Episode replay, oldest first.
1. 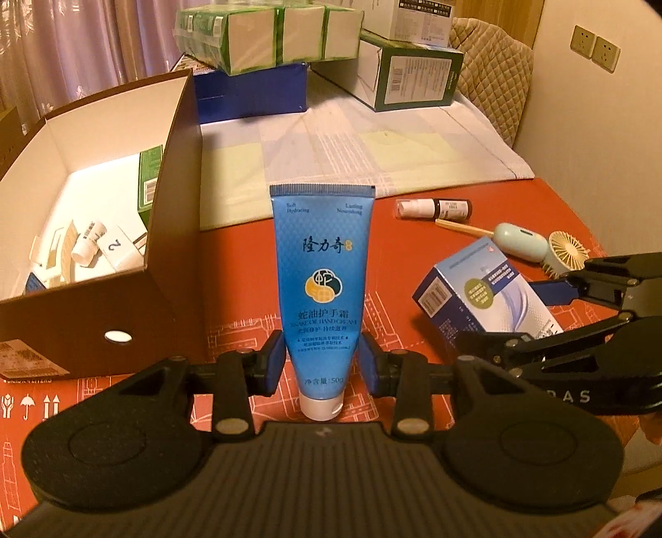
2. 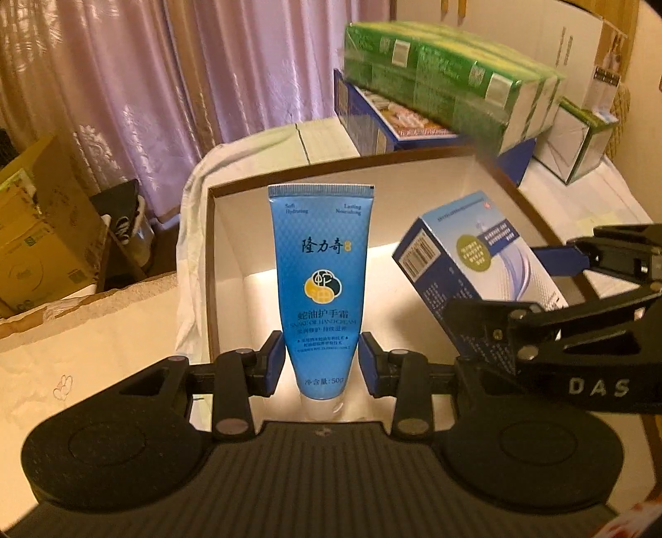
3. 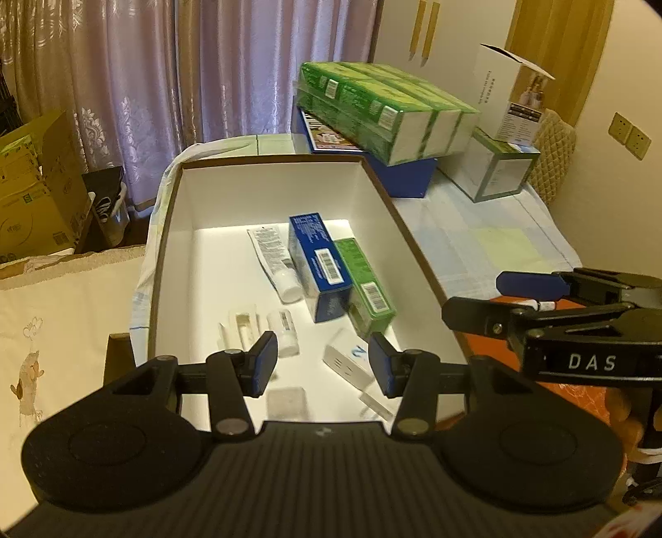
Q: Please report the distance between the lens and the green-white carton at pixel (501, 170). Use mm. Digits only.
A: 533
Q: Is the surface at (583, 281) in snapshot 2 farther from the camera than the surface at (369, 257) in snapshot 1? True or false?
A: False.
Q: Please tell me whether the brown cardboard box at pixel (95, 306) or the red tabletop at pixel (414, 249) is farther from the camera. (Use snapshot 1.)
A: red tabletop
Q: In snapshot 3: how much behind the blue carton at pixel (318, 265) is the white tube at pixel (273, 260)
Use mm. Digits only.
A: 61
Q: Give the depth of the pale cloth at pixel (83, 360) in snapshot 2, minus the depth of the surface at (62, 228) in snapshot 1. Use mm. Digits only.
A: 270
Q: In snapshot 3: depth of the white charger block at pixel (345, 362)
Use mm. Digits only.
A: 290
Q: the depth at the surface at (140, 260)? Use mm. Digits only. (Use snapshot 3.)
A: 710
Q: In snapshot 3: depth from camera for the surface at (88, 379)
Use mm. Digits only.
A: 476
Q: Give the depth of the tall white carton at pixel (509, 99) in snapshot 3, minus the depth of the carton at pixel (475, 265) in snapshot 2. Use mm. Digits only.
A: 314
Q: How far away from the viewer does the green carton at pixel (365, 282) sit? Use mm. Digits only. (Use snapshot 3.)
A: 334
